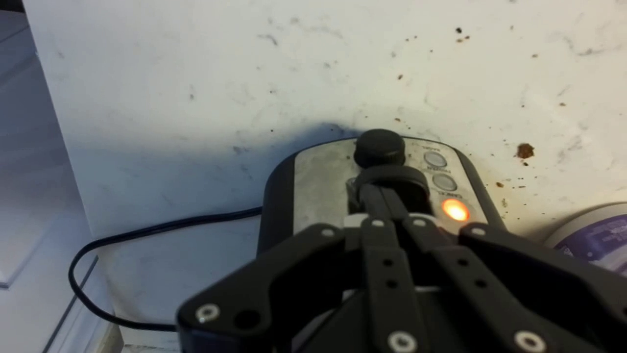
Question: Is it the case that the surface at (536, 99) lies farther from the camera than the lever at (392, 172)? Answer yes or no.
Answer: yes

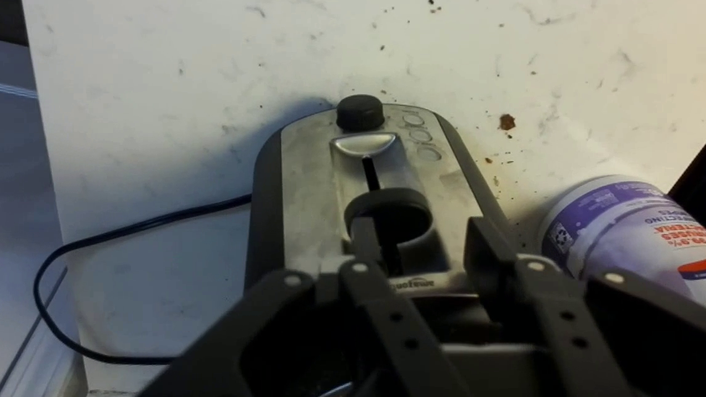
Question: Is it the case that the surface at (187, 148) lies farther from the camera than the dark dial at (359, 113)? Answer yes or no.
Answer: yes

